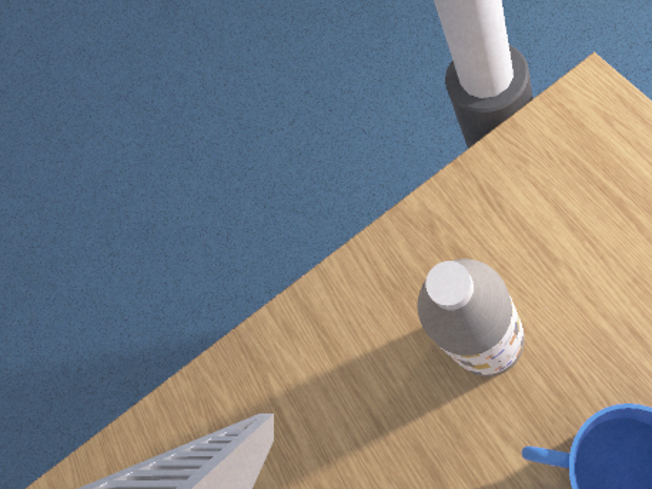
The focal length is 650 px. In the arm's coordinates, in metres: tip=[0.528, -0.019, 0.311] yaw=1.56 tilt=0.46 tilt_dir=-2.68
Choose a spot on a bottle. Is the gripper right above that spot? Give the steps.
Bottle: pixel (471, 317)
Where the gripper would land: (547, 462)
Error right in the image ~ -0.039 m
Error up in the image ~ 0.090 m
Image right, in the arm's axes = (cos(yaw), sin(yaw)) = (cos(1.56), sin(1.56)) = (0.011, 1.000)
Image up, in the arm's axes = (-sin(yaw), cos(yaw)) = (-1.000, 0.011)
Move = error right * image right + error up * image up = -0.039 * (0.011, 1.000) + 0.090 * (-1.000, 0.011) = (-0.090, -0.038) m
Goal = tip + move = (0.528, -0.019) + (-0.090, -0.038) = (0.438, -0.057) m
Length of the move = sqrt((-0.090)**2 + (-0.038)**2) = 0.098 m
Lined up (within 0.02 m)? 0.098 >= 0.02, so no
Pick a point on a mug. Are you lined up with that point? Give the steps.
Mug: pixel (621, 464)
Where the gripper would land: (547, 462)
Error right in the image ~ 0.055 m
Error up in the image ~ 0.000 m
Image right, in the arm's axes = (cos(yaw), sin(yaw)) = (cos(1.56), sin(1.56)) = (0.011, 1.000)
Image up, in the arm's axes = (-sin(yaw), cos(yaw)) = (-1.000, 0.011)
Move = error right * image right + error up * image up = 0.055 * (0.011, 1.000) + 0.000 * (-1.000, 0.011) = (0.001, 0.055) m
Goal = tip + move = (0.528, -0.019) + (0.001, 0.055) = (0.529, 0.036) m
Length of the move = sqrt(0.001**2 + 0.055**2) = 0.055 m
Lined up (within 0.02 m)? 0.055 >= 0.02, so no
